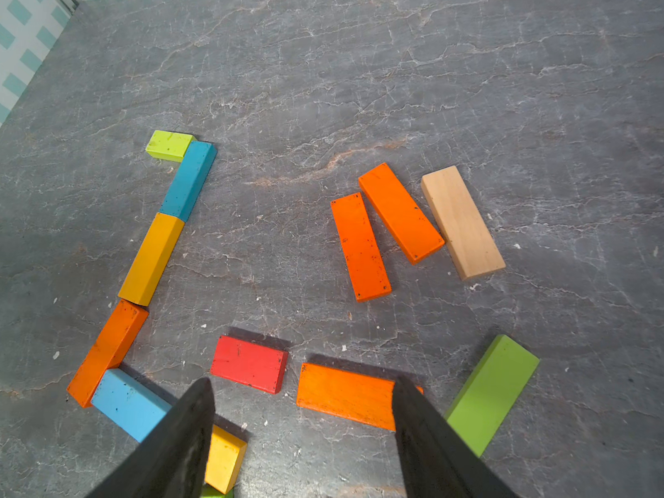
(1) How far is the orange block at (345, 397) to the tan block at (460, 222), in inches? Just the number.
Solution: 6.3
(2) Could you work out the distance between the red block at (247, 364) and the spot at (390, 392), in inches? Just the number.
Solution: 4.5
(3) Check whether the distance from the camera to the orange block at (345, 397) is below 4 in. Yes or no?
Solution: No
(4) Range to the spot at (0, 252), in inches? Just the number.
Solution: 12.8
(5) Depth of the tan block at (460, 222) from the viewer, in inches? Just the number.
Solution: 9.5
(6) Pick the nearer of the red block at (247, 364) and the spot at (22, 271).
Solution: red block at (247, 364)
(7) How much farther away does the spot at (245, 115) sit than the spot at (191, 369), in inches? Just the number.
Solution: 3.5
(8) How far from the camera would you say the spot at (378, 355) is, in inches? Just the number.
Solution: 9.1
